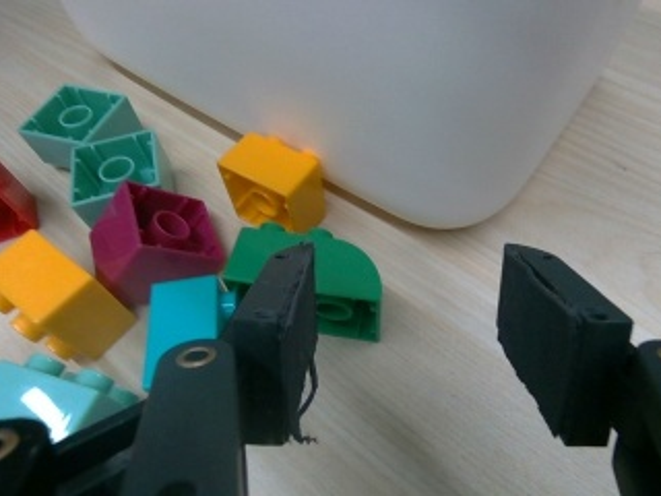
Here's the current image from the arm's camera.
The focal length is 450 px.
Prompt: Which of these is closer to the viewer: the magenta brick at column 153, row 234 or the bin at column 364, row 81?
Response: the bin

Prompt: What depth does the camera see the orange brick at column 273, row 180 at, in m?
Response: 0.154 m

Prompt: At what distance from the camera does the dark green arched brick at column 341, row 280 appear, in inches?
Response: 5.2 in

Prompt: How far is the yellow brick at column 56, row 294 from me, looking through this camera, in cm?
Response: 13.0 cm

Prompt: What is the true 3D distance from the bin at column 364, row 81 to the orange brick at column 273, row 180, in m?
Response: 0.049 m

